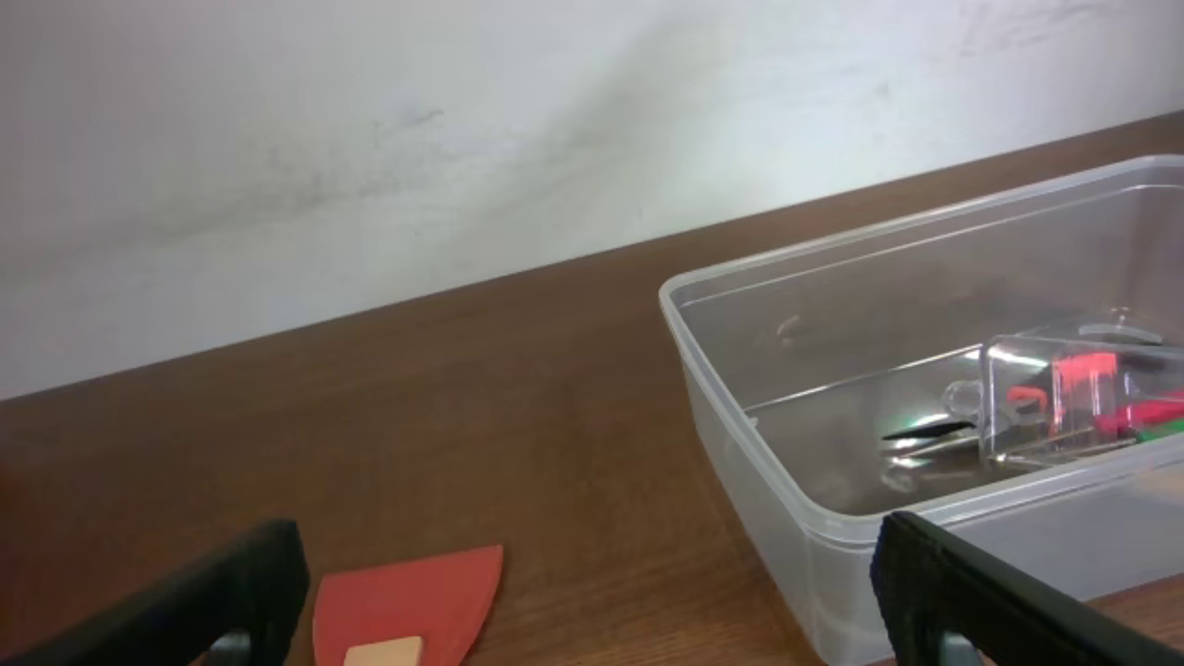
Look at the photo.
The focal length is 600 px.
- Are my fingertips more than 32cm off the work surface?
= No
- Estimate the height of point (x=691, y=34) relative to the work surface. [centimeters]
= 18.5
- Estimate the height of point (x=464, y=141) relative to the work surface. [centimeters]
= 13.9
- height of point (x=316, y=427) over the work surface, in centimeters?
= 0.0
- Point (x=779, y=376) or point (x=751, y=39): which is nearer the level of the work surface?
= point (x=779, y=376)
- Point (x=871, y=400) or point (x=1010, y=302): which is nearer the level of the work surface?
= point (x=871, y=400)
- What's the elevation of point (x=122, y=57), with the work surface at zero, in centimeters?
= 26.4
